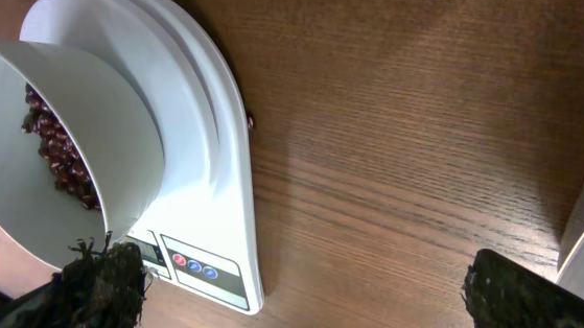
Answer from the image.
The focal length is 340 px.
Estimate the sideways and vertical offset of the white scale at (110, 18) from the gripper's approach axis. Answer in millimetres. Move 96 mm to the left and 57 mm up.
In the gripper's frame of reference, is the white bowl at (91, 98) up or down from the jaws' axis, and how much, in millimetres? The up/down offset of the white bowl at (91, 98) from the tool axis, in the gripper's own frame, is 28 mm up.
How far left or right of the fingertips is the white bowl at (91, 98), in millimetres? Estimate: 92 mm to the left.
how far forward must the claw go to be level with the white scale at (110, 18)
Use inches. 3.8 in ahead.
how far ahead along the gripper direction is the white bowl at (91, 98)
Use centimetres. 6.3 cm.
